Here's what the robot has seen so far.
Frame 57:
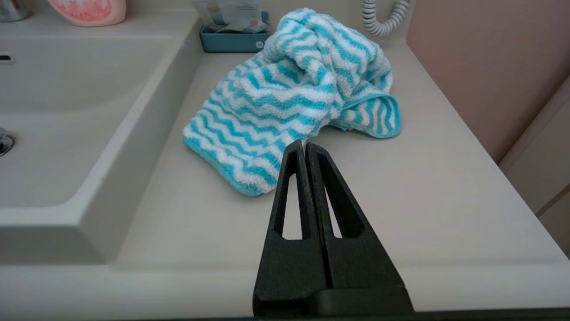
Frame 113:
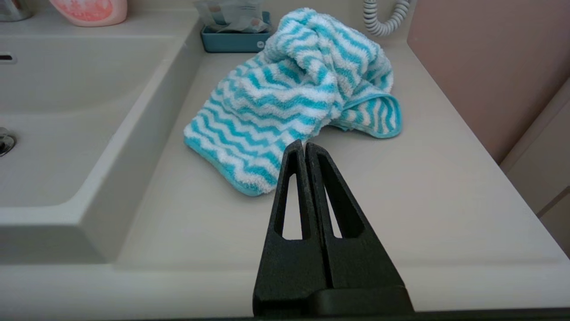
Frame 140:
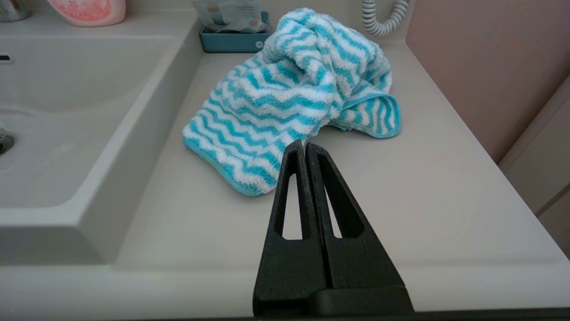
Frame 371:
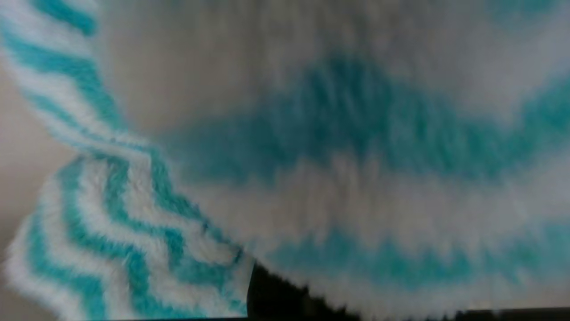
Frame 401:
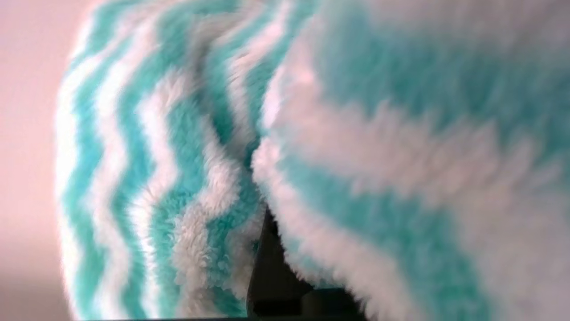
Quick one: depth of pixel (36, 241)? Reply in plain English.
16.0 centimeters or so.
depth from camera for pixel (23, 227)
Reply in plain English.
Maybe 16.1 centimeters.
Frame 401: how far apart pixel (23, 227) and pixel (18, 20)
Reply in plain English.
About 11.1 centimeters, straight-line.
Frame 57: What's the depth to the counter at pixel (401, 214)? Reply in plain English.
Close to 26.8 centimeters.
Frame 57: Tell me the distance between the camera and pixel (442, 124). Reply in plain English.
Looks like 35.4 centimeters.
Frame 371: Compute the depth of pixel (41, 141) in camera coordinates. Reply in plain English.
Roughly 12.6 centimeters from the viewpoint.
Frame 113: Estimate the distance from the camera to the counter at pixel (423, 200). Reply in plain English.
27.8 centimeters from the camera.
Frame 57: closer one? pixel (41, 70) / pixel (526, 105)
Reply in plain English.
Pretty sure it's pixel (41, 70).
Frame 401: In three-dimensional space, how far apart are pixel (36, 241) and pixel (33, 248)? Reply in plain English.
Estimated: 0.4 centimeters.
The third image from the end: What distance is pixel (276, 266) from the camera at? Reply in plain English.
It's about 7.4 centimeters away.
